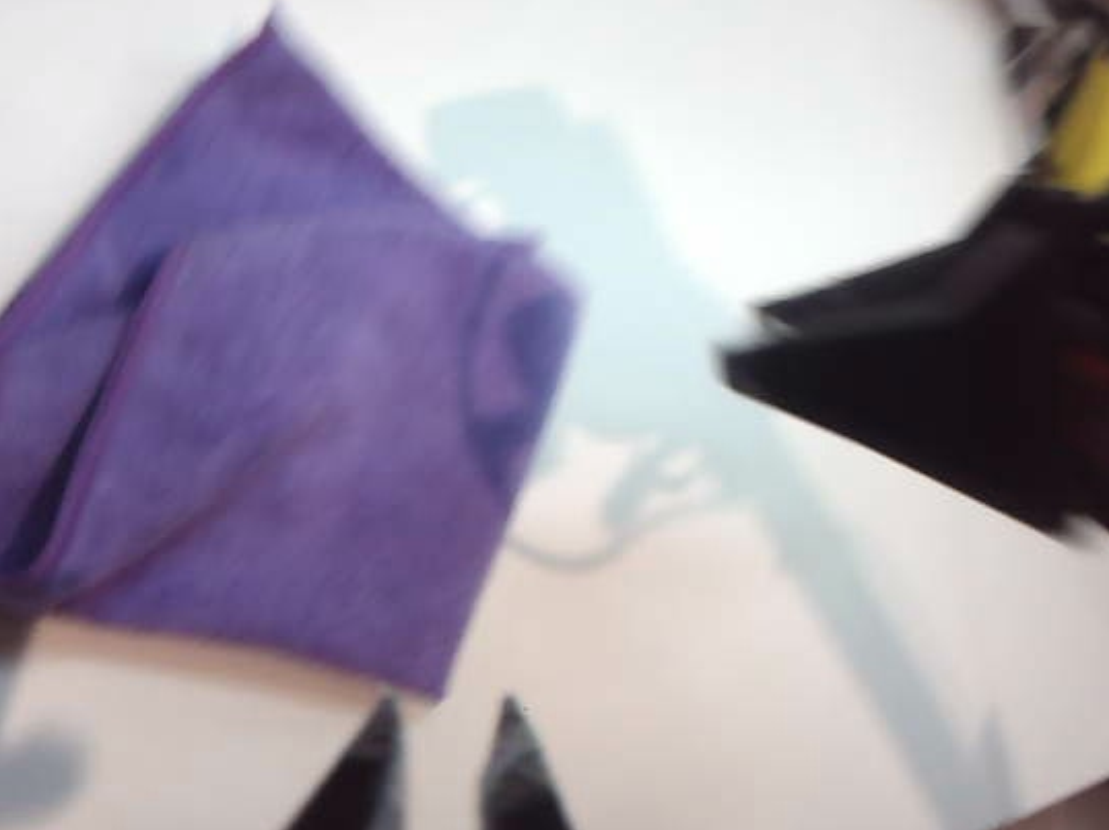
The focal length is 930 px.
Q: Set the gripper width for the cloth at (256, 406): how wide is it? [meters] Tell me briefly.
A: The width of the cloth at (256, 406) is 0.158 meters.
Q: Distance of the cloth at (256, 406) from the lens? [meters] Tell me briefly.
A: Looking through the camera, the cloth at (256, 406) is about 0.244 meters away.
